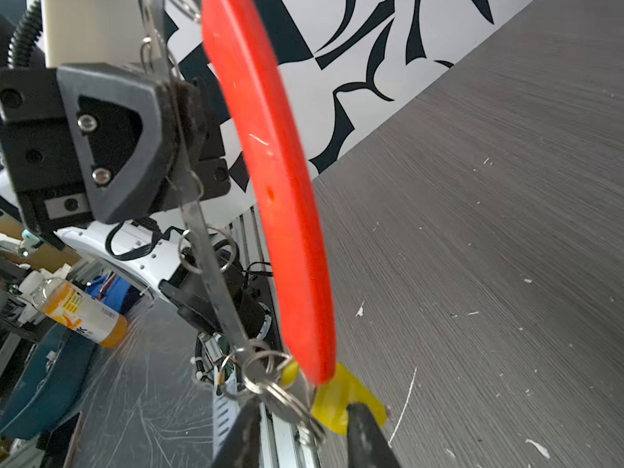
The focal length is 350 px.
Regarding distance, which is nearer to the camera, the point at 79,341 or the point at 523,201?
the point at 523,201

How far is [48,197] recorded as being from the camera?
0.530ft

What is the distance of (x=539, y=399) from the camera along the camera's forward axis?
28.1 centimetres

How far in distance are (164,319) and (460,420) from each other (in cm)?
55.0

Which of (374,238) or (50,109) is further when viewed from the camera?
(374,238)

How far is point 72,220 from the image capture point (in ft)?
0.56

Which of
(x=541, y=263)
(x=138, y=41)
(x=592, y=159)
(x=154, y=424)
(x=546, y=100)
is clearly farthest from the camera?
(x=154, y=424)

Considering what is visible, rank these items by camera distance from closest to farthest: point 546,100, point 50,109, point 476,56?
point 50,109 < point 546,100 < point 476,56

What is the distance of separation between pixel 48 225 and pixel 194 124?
4.11 inches

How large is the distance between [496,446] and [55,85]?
1.174 ft

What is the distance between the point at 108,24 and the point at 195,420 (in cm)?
44.7

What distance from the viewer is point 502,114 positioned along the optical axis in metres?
0.49

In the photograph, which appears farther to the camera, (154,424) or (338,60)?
(338,60)

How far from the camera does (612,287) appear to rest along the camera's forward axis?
298 mm

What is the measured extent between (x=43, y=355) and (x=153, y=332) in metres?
0.34

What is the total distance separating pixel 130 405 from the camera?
0.57 meters

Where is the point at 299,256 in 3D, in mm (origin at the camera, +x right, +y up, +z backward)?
(-3, -4, -70)

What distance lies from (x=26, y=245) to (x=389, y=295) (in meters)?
1.12

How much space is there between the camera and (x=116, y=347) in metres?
0.71

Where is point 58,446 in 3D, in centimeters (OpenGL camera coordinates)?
(-43.2, -33.9, -60.0)

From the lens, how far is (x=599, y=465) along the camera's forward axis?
0.24 meters

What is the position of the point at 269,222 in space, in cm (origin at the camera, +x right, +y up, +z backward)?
(-0.9, 0.2, -7.5)

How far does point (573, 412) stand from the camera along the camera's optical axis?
0.27m
